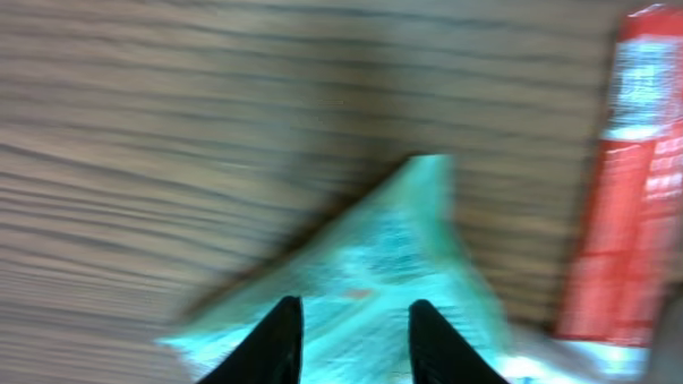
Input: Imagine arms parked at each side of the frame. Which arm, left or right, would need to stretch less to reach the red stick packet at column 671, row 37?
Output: Right.
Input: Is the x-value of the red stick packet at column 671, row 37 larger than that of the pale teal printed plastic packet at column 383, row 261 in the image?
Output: Yes.
